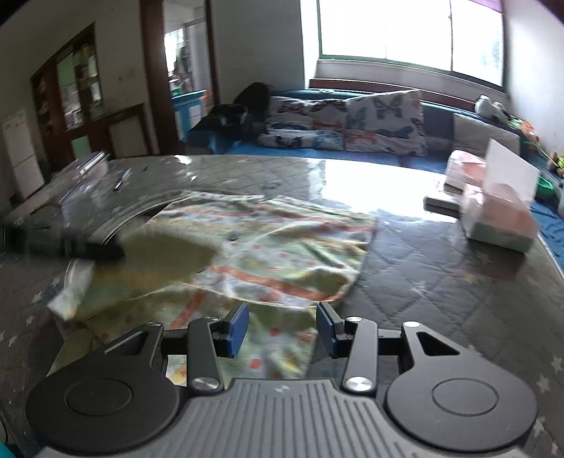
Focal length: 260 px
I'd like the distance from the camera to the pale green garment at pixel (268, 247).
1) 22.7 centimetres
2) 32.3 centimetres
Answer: 2)
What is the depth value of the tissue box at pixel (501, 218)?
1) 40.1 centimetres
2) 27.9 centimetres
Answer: 2)
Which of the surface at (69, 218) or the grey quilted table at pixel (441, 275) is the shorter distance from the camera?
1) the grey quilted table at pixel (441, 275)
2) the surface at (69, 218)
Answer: 1)
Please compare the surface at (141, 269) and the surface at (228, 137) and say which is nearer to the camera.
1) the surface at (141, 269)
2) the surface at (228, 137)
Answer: 1)
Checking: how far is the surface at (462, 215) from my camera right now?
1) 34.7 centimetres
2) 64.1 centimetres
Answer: 1)
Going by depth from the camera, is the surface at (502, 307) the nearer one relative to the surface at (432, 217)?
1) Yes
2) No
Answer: 1)
